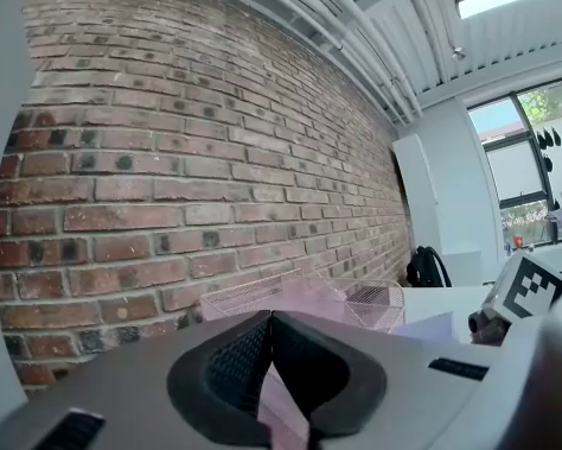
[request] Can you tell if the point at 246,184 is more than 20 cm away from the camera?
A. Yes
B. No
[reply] A.
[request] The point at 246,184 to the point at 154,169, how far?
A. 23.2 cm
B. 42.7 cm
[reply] A.
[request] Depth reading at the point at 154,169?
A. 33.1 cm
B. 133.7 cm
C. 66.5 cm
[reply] A.
